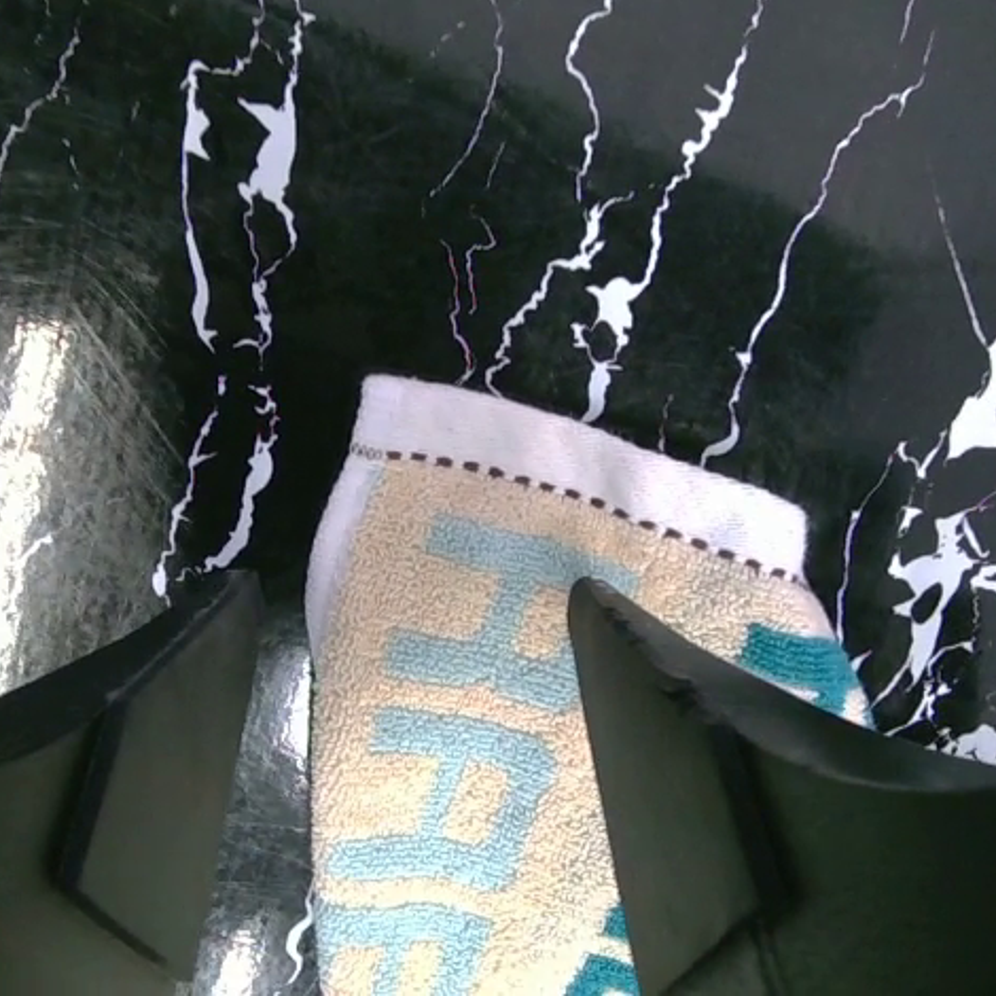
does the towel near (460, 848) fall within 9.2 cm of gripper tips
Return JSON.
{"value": true}
